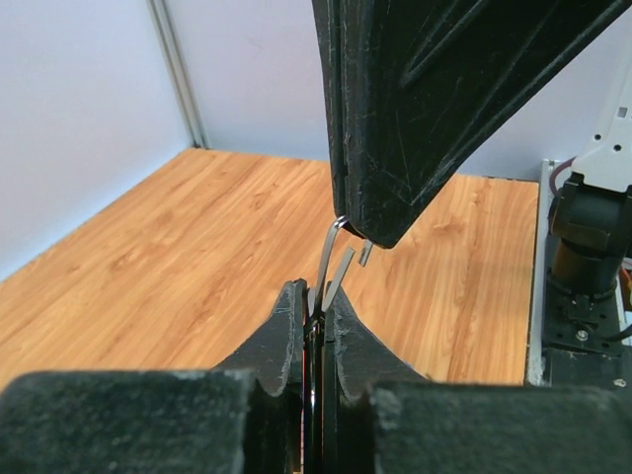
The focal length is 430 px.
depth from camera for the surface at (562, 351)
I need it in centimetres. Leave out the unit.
42.4

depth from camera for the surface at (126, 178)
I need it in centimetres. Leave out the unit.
83.6

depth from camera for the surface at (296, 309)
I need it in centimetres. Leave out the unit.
11.3

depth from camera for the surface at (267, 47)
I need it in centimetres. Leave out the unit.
80.5

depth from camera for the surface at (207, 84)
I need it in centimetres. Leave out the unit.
90.8

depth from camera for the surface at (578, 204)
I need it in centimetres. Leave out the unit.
39.8

